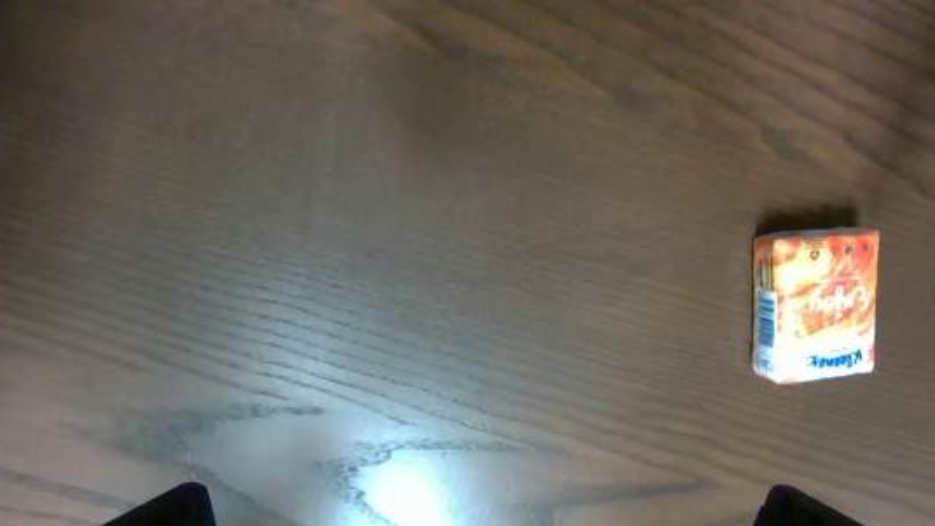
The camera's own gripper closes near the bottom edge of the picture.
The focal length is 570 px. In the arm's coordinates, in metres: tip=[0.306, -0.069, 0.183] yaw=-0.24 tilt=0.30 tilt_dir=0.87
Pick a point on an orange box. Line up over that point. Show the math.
Orange box: pixel (815, 264)
Where the gripper would land: (429, 310)
Error right in the picture: about 0.187 m
Error up in the picture: about 0.024 m
Picture right, in the arm's axes = (cos(yaw), sin(yaw)) = (cos(-0.24), sin(-0.24)) = (0.971, -0.238)
Picture up, in the arm's axes = (-sin(yaw), cos(yaw)) = (0.238, 0.971)
Move = error right * picture right + error up * picture up = 0.187 * (0.971, -0.238) + 0.024 * (0.238, 0.971) = (0.187, -0.021) m
New position = tip + move = (0.306, -0.069) + (0.187, -0.021) = (0.493, -0.090) m
Length of the move = sqrt(0.187^2 + (-0.021)^2) = 0.188 m
Lined up to begin with (within 0.02 m)? 0.188 >= 0.02, so no
